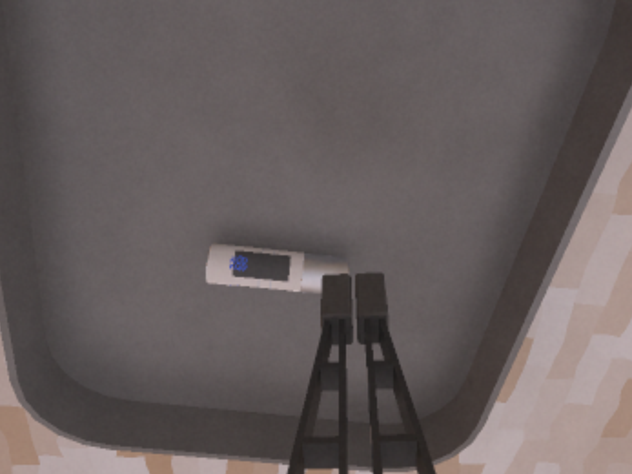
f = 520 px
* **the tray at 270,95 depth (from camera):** 16 cm.
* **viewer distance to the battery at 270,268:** 19 cm.
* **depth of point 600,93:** 15 cm.
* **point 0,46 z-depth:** 15 cm.
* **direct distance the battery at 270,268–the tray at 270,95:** 6 cm.
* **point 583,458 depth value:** 27 cm.
